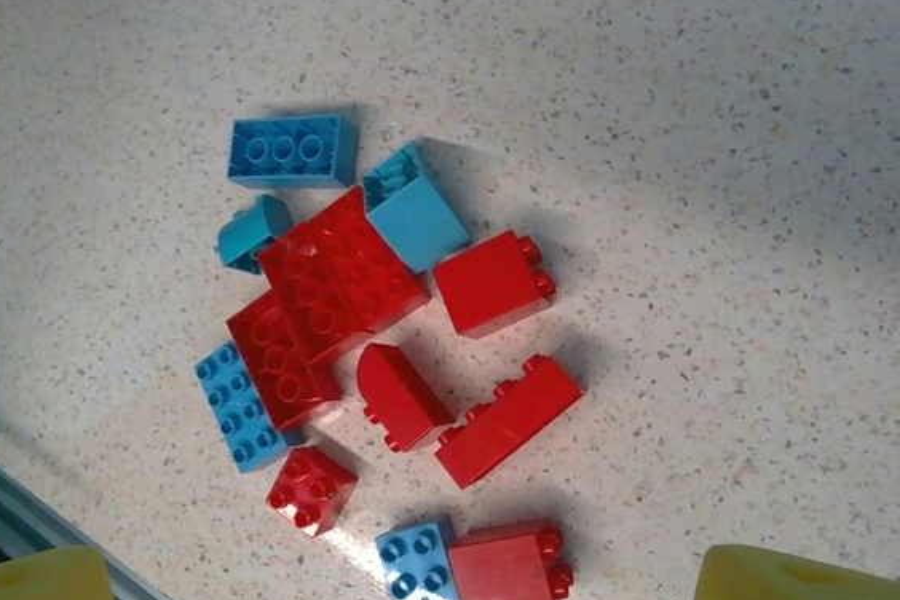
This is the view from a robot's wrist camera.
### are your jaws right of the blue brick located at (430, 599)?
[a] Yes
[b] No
[b] No

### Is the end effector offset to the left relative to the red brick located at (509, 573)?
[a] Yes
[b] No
[a] Yes

